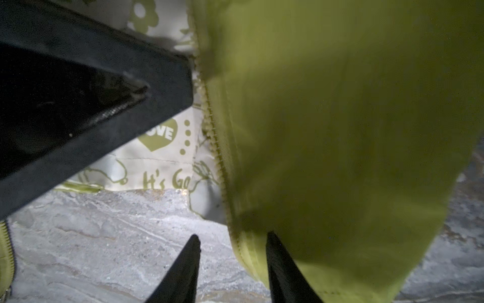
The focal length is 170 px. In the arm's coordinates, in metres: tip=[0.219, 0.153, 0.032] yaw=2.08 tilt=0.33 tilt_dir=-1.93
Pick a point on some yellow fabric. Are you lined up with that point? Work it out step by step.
Yellow fabric: at (345, 93)
Where the gripper would land: (237, 224)
Error right in the image ~ 0.055 m
Error up in the image ~ 0.077 m
Image right, in the arm's axes = (cos(yaw), sin(yaw)) = (cos(2.08), sin(2.08)) = (-0.487, 0.873)
Image up, in the arm's axes = (-sin(yaw), cos(yaw)) = (-0.873, -0.487)
Move = error right * image right + error up * image up = 0.055 * (-0.487, 0.873) + 0.077 * (-0.873, -0.487) = (-0.094, 0.011) m
Goal = tip + move = (0.219, 0.153) + (-0.094, 0.011) = (0.125, 0.164) m
Length of the move = sqrt((-0.094)**2 + 0.011**2) = 0.095 m
Lined up (within 0.02 m)? 0.095 >= 0.02, so no
